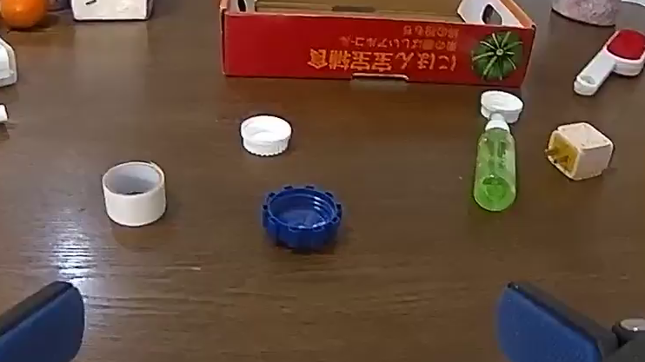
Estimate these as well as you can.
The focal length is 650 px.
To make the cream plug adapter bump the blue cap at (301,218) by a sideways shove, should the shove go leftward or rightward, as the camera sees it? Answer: leftward
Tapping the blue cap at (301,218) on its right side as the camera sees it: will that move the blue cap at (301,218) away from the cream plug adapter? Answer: yes
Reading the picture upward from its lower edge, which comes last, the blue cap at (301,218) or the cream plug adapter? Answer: the cream plug adapter
